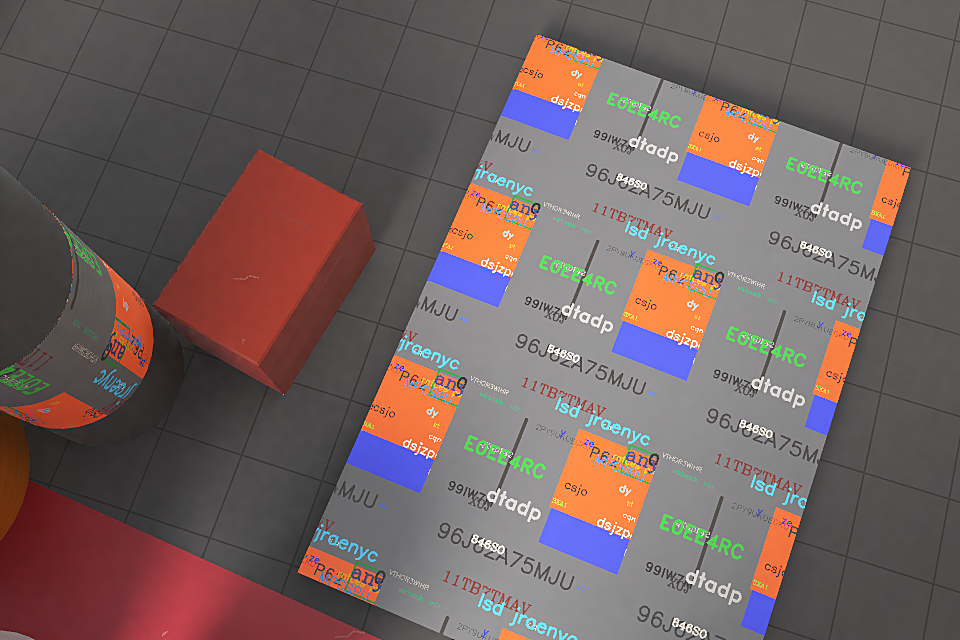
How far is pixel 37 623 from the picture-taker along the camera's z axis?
1.227 feet

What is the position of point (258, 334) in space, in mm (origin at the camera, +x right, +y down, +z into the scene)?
(-78, 5, 353)

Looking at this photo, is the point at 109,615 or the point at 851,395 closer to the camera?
the point at 109,615

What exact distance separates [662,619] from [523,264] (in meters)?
0.145

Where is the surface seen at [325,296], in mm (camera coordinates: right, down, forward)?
(-59, -9, 383)

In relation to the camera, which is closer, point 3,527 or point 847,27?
point 3,527

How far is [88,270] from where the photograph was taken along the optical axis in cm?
30.5

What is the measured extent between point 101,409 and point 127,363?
0.020m

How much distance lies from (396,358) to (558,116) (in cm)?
12.3

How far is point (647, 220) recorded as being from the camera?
40.9 cm

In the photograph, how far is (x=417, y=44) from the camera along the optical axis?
0.443m

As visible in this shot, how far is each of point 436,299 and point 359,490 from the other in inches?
3.15

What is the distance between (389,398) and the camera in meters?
0.388

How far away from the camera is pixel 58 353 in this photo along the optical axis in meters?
0.297

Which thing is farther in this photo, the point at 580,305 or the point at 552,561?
the point at 580,305

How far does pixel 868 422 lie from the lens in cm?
39.6

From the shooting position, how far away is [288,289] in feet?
1.174
